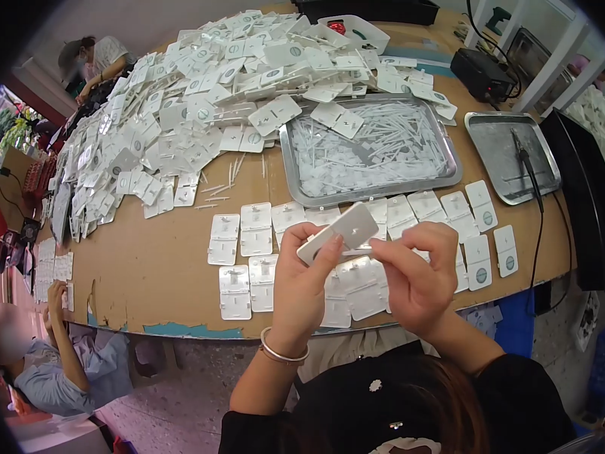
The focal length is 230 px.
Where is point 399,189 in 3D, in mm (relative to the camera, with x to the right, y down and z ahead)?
(151, -62, 340)

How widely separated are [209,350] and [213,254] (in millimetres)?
1047

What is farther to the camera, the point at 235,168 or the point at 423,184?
the point at 235,168

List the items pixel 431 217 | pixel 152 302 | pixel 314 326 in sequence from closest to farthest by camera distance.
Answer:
pixel 314 326
pixel 431 217
pixel 152 302

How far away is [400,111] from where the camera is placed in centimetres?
38.6

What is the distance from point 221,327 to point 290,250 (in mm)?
209

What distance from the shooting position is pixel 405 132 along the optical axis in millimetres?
376

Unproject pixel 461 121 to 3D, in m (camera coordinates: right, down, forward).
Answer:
(0.338, -0.244, 0.381)

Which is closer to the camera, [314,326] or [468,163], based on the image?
[314,326]

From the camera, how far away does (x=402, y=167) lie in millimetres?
359

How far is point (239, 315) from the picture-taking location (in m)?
0.335

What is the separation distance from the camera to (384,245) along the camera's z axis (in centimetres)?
17.4

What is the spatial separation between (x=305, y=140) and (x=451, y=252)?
31.0 cm

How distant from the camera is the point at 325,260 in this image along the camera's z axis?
22.2cm

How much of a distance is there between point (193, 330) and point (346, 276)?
27.9cm

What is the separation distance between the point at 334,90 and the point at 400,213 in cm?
24.9

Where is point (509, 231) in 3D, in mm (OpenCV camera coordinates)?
(367, -4, 290)

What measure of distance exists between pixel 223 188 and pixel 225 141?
0.302 feet

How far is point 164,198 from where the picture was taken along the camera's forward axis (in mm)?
417

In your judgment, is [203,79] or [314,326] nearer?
[314,326]

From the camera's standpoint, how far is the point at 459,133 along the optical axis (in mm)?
374

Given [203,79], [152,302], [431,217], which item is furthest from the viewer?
[203,79]

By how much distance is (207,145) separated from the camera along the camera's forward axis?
1.352 feet
